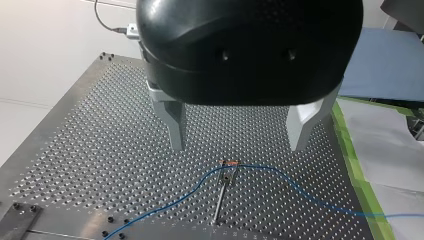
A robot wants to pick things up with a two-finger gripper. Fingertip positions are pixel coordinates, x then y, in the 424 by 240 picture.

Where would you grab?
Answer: [[213, 192], [231, 182]]

